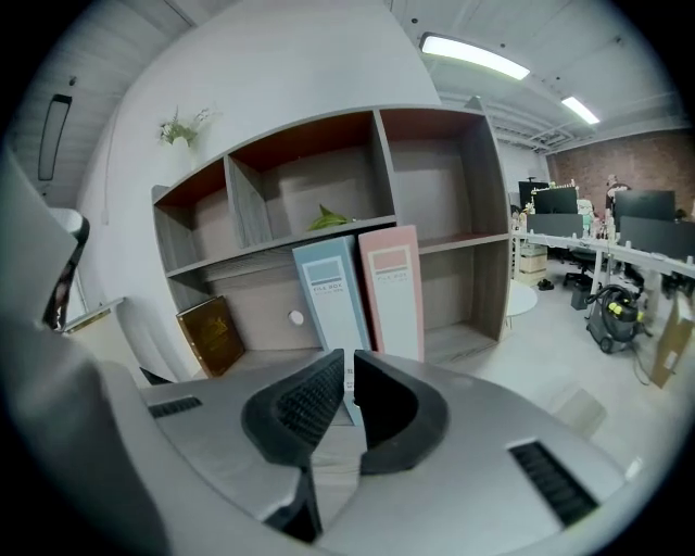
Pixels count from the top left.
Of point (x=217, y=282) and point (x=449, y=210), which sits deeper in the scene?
point (x=217, y=282)

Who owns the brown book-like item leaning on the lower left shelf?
The photo can't tell me that.

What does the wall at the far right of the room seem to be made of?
Reddish-brown brick.

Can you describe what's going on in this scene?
A gripper with black fingertips is in front of a shelf unit in an office, close to a couple of upright file boxes. The shelves also hold a brown book-like item and some green leaves, with a vase of flowers on top. Desks with monitors and a brick wall are visible in the background on the right.

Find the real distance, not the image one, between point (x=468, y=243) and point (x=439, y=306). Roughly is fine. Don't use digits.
nine inches

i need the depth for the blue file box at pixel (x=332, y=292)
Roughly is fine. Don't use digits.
seven inches

